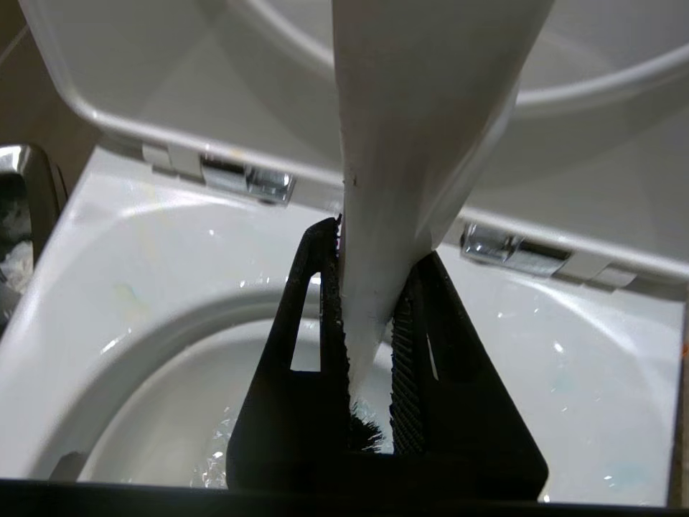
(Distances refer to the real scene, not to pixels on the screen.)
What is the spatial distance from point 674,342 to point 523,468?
28.7 centimetres

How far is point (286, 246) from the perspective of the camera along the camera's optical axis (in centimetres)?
30.1

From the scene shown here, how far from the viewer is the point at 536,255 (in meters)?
0.288

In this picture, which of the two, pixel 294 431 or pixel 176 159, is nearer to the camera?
pixel 294 431

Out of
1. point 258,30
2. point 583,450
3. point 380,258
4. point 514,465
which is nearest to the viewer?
point 514,465

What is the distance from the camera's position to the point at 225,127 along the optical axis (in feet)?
0.853

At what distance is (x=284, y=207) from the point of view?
30.9cm

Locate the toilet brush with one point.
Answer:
[416, 144]

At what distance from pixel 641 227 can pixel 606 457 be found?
13.2 cm

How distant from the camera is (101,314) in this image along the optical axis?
10.87 inches

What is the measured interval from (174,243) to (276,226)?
2.66 inches

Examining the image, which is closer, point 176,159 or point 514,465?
point 514,465

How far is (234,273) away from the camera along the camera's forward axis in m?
0.292

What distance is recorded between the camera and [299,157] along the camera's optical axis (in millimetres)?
266

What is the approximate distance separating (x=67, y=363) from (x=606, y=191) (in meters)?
0.313

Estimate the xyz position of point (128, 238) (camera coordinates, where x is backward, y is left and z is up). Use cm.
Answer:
(-29.4, 14.3, 1.3)

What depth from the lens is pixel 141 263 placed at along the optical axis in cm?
28.9

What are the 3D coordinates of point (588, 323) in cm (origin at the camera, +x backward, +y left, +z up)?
(-29.4, -15.1, -4.0)
